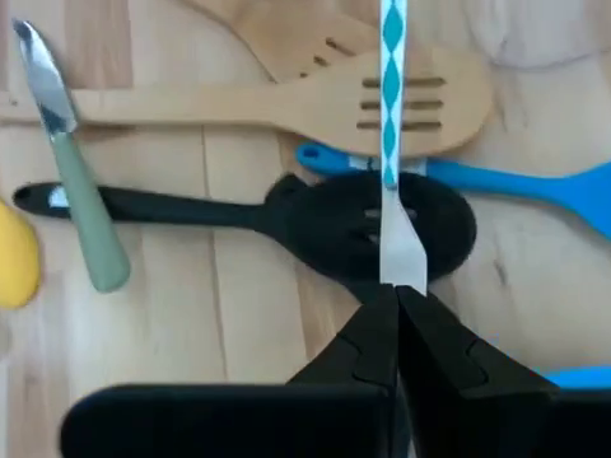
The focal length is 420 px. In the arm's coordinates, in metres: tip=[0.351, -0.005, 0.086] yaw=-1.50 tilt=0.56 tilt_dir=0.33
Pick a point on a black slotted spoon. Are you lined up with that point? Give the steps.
Black slotted spoon: at (369, 229)
Where the gripper would land: (411, 304)
Error right in the image ≈ -0.017 m
Error up in the image ≈ 0.034 m
Image right, in the arm's axes = (cos(yaw), sin(yaw)) = (cos(-1.50), sin(-1.50)) = (0.071, -0.997)
Image up, in the arm's axes = (-sin(yaw), cos(yaw)) = (0.997, 0.071)
Move = error right × image right + error up × image up = -0.017 × (0.071, -0.997) + 0.034 × (0.997, 0.071) = (0.033, 0.019) m
New position = tip + move = (0.351, -0.005) + (0.033, 0.019) = (0.384, 0.014) m
Distance to move = √(0.033² + 0.019²) = 0.038 m
Lined up (within 0.02 m)? 0.038 ≥ 0.02, so no
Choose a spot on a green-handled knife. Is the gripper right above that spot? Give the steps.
Green-handled knife: at (83, 210)
Where the gripper would land: (411, 304)
Error right in the image ≈ -0.164 m
Error up in the image ≈ 0.047 m
Image right, in the arm's axes = (cos(yaw), sin(yaw)) = (cos(-1.50), sin(-1.50)) = (0.071, -0.997)
Image up, in the arm's axes = (-sin(yaw), cos(yaw)) = (0.997, 0.071)
Move = error right × image right + error up × image up = -0.164 × (0.071, -0.997) + 0.047 × (0.997, 0.071) = (0.035, 0.167) m
New position = tip + move = (0.351, -0.005) + (0.035, 0.167) = (0.386, 0.162) m
Distance to move = √(0.035² + 0.167²) = 0.171 m
Lined up (within 0.02 m)? 0.171 ≥ 0.02, so no
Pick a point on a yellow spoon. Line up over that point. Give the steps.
Yellow spoon: at (0, 248)
Where the gripper would land: (411, 304)
Error right in the image ≈ -0.239 m
Error up in the image ≈ 0.031 m
Image right, in the arm's axes = (cos(yaw), sin(yaw)) = (cos(-1.50), sin(-1.50)) = (0.071, -0.997)
Image up, in the arm's axes = (-sin(yaw), cos(yaw)) = (0.997, 0.071)
Move = error right × image right + error up × image up = -0.239 × (0.071, -0.997) + 0.031 × (0.997, 0.071) = (0.014, 0.240) m
New position = tip + move = (0.351, -0.005) + (0.014, 0.240) = (0.365, 0.235) m
Distance to move = √(0.014² + 0.240²) = 0.240 m
Lined up before the move (within 0.02 m)? 0.240 ≥ 0.02, so no
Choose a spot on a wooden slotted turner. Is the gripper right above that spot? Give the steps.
Wooden slotted turner: at (332, 107)
Where the gripper would land: (411, 304)
Error right in the image ≈ -0.038 m
Error up in the image ≈ 0.101 m
Image right, in the arm's axes = (cos(yaw), sin(yaw)) = (cos(-1.50), sin(-1.50)) = (0.071, -0.997)
Image up, in the arm's axes = (-sin(yaw), cos(yaw)) = (0.997, 0.071)
Move = error right × image right + error up × image up = -0.038 × (0.071, -0.997) + 0.101 × (0.997, 0.071) = (0.098, 0.045) m
New position = tip + move = (0.351, -0.005) + (0.098, 0.045) = (0.449, 0.040) m
Distance to move = √(0.098² + 0.045²) = 0.108 m
Lined up (within 0.02 m)? 0.108 ≥ 0.02, so no
